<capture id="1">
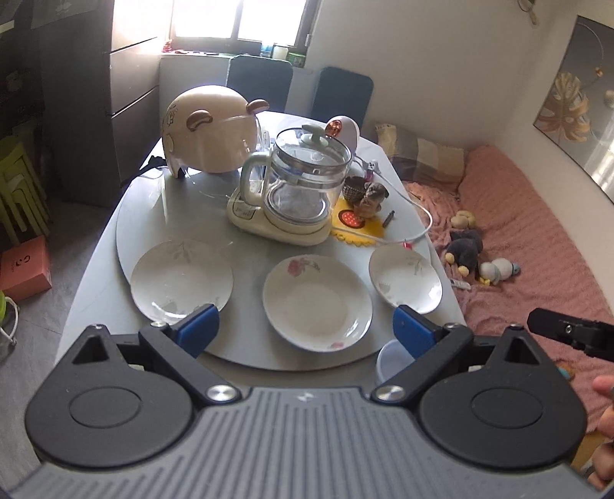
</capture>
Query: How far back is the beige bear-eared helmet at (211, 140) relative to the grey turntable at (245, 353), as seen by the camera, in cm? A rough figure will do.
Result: 13cm
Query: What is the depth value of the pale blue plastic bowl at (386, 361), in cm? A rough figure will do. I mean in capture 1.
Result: 48cm
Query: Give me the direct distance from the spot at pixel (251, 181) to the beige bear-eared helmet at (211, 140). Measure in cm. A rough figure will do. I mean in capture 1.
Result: 13cm
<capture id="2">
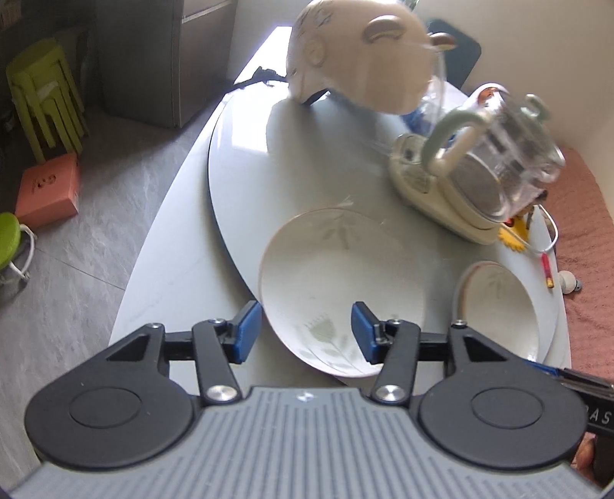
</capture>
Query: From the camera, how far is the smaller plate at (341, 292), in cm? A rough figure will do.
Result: 32cm
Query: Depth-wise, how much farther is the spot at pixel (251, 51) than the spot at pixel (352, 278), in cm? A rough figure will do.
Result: 106cm
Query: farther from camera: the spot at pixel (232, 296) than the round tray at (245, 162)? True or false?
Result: false
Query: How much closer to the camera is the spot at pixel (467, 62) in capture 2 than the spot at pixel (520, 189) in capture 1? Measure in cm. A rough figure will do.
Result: 24cm
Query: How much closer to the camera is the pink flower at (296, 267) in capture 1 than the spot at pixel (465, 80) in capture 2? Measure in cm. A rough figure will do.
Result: 73cm
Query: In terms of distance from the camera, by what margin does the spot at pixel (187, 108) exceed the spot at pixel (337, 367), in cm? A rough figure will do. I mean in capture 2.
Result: 104cm
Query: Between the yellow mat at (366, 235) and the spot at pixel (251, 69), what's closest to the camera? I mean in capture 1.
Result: the yellow mat at (366, 235)
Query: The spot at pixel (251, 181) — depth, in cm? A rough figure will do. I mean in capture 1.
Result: 60cm
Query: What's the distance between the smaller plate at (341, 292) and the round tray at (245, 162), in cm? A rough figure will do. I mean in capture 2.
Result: 21cm
